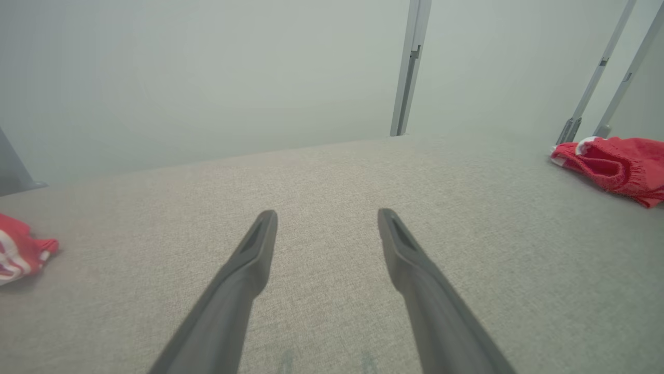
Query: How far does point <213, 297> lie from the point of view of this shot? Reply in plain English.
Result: 6.5 centimeters.
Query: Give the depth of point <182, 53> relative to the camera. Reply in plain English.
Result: Close to 53.1 centimeters.
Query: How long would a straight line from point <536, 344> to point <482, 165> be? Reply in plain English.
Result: Best guess: 26.5 centimeters.
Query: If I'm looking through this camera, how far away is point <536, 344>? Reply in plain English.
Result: I'd estimate 16.6 centimeters.
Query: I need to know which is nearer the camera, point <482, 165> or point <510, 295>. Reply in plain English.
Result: Pretty sure it's point <510, 295>.
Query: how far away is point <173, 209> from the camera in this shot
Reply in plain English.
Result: 26.4 centimeters or so.
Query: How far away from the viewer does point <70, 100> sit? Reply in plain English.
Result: Depth: 50.1 centimeters.
